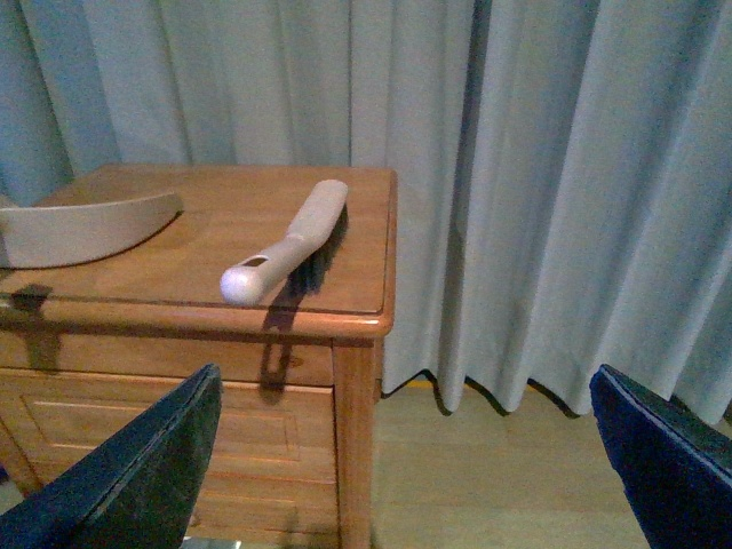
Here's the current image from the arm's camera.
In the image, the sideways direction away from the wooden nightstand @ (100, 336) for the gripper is right.
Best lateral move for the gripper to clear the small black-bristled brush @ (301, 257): right.
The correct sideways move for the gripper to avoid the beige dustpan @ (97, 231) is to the right.
